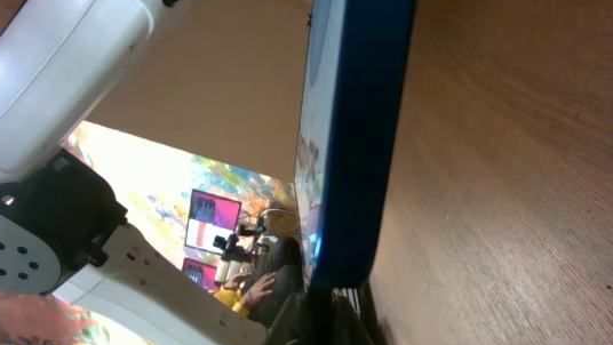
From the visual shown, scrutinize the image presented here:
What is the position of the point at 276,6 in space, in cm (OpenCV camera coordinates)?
(-5.9, -32.9, 74.1)

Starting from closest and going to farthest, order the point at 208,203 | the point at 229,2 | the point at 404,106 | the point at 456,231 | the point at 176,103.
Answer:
the point at 456,231
the point at 404,106
the point at 229,2
the point at 176,103
the point at 208,203

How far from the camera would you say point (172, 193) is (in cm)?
312.6

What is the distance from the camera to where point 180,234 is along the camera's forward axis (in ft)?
10.57

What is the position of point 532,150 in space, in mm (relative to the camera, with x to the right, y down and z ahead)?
(186, -18, 294)

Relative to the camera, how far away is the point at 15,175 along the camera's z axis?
256mm

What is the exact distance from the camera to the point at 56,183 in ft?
0.95

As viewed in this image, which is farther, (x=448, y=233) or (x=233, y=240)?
(x=233, y=240)

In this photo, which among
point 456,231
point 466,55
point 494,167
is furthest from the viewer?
point 466,55

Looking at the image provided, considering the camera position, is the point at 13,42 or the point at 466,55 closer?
the point at 13,42

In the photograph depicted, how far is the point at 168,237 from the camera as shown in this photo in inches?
127.04

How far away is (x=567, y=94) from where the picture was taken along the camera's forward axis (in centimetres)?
27.4

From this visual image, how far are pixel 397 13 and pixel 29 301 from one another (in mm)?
4355

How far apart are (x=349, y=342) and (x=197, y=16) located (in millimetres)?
788

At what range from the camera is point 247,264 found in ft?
7.79

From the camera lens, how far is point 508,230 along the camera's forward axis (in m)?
0.30

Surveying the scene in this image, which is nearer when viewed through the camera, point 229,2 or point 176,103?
point 229,2

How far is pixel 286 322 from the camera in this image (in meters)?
0.07

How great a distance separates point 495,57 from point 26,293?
1.531 ft

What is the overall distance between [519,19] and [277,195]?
2.86 metres

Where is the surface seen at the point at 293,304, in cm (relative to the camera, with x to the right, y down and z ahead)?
(-0.3, 2.9, 8.2)

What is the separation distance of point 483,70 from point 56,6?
0.38 meters

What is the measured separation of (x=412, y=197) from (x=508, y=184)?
0.590 ft
